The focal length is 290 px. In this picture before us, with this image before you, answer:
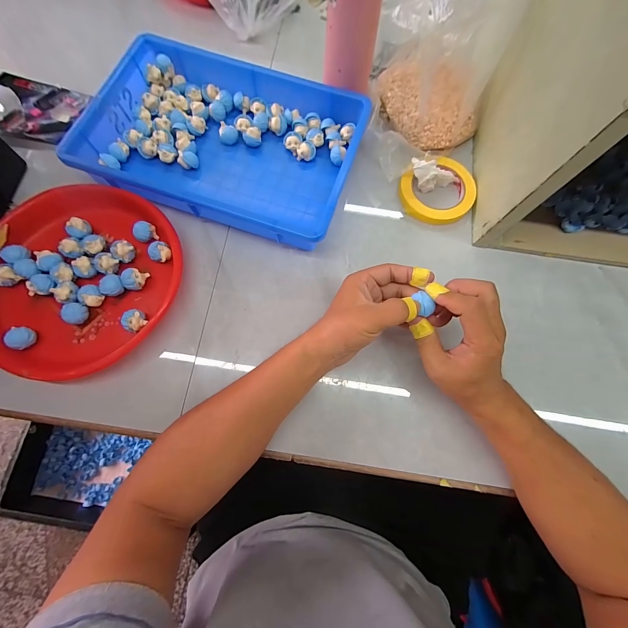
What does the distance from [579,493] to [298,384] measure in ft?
0.976

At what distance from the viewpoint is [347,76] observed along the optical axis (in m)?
0.407

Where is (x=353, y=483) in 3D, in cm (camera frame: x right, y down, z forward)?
(8.8, 37.9, 65.4)

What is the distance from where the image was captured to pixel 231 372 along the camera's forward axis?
1.218 ft

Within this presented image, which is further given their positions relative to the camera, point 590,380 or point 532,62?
point 590,380

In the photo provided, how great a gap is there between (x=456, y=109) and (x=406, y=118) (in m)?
0.075

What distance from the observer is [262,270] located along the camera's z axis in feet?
1.341

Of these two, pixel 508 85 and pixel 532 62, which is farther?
pixel 508 85

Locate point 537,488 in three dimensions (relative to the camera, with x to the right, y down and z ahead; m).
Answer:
(0.232, 0.180, 0.303)

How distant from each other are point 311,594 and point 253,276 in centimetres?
37.2

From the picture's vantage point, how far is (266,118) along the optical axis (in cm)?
45.0

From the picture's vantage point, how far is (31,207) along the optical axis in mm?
380

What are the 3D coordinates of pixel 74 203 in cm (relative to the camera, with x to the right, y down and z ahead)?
(-31.7, -14.6, 38.7)

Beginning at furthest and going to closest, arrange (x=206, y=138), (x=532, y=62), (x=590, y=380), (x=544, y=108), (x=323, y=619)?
(x=206, y=138), (x=590, y=380), (x=532, y=62), (x=544, y=108), (x=323, y=619)

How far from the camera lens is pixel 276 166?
0.460m

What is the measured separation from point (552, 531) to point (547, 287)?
0.965 feet

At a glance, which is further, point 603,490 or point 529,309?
point 529,309

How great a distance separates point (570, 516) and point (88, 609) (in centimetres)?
41.7

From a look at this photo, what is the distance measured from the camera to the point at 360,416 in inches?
14.25

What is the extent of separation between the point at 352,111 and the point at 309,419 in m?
0.443

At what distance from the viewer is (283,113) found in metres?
0.453

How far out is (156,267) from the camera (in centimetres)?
39.5

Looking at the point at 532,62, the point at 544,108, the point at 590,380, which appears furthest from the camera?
the point at 590,380
